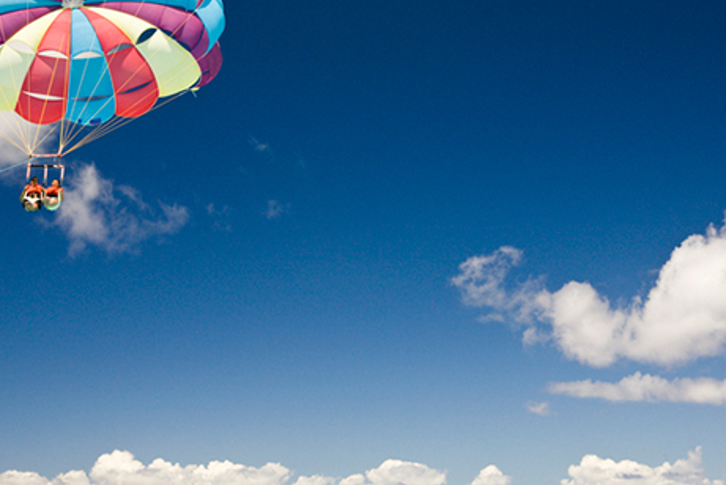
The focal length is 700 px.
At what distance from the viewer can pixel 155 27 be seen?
726 inches

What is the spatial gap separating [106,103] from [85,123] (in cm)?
82

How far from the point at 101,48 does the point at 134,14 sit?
1240mm

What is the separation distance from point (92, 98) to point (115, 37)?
2.67m

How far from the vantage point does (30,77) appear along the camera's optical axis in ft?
60.0

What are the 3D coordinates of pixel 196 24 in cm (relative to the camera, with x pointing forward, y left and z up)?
(1900, 457, 597)

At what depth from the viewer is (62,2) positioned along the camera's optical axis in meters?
18.3

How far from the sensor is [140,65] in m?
19.0

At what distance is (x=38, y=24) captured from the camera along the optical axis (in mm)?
17956

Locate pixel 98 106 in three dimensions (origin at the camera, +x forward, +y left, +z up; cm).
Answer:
(2033, 768, 397)

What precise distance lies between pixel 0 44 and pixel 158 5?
409 cm

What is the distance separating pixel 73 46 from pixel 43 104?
208 cm

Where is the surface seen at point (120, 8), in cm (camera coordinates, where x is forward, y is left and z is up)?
(1831, 639, 617)

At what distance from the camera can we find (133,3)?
18.3 meters

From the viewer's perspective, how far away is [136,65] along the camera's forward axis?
745 inches

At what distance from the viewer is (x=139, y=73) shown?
753 inches

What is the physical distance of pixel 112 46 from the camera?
18.3 meters
